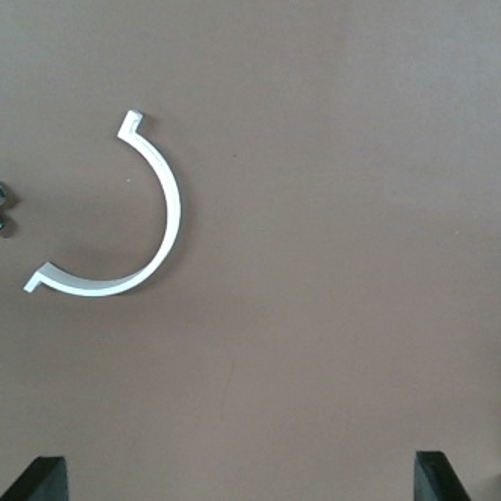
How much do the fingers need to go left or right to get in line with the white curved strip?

Left 20.7 centimetres

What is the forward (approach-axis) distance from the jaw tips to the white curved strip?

38.5 centimetres

